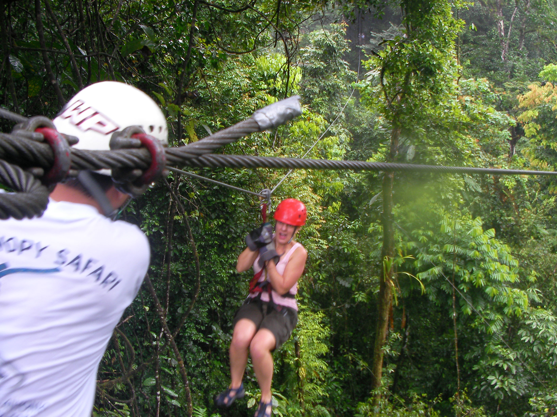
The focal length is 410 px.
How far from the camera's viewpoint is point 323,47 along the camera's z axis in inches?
370

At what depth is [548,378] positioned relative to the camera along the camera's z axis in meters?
6.22

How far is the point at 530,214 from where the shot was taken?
27.1 ft

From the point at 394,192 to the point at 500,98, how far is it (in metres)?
7.21

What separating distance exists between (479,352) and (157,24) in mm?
6652

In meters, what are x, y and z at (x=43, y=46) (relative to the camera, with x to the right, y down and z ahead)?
(-1.01, -0.70, 1.76)

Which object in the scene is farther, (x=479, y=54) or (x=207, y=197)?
(x=479, y=54)

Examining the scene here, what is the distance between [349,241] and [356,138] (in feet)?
16.5

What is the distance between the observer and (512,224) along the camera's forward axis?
8.04 m

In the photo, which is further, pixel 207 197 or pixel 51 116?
pixel 207 197

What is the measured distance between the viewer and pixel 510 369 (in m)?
6.20

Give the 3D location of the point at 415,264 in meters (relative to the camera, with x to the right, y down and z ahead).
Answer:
(2.21, 0.91, 6.62)

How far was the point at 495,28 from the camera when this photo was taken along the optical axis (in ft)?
47.7

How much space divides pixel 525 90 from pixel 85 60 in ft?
42.1

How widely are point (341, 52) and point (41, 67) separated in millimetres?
8878

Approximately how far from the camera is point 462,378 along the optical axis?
23.5 ft

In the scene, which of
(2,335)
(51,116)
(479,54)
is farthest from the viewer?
(479,54)

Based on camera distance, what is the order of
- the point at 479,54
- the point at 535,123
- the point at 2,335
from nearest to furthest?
the point at 2,335 < the point at 535,123 < the point at 479,54

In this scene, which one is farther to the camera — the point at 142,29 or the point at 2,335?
the point at 142,29

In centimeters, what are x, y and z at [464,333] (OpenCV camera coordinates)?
(316, 214, 699)

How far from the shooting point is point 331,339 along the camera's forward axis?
26.4ft

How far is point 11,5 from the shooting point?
2.16 metres

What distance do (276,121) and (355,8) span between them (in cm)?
416
